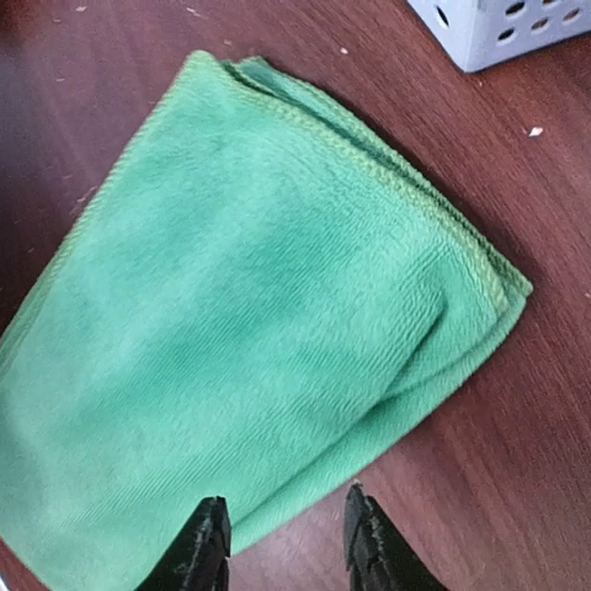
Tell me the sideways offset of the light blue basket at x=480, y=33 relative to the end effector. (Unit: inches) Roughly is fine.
2 inches right.

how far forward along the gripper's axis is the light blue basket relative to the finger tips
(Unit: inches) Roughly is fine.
2 inches.

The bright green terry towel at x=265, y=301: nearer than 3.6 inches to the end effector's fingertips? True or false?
True.

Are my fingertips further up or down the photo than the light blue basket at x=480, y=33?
Down.

